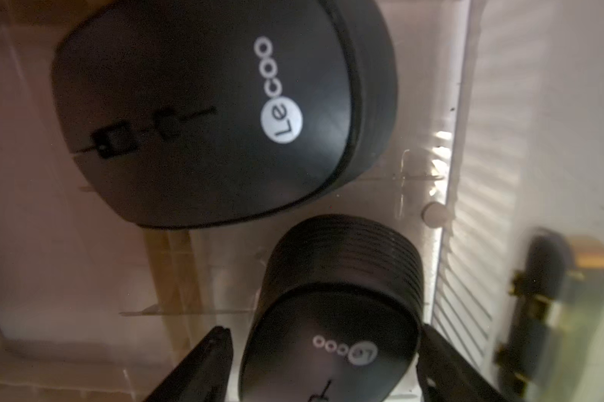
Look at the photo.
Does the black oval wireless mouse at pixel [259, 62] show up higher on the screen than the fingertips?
Yes.
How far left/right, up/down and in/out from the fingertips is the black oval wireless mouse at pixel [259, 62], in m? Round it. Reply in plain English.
Approximately 0.01m to the left, 0.09m up and 0.00m forward.
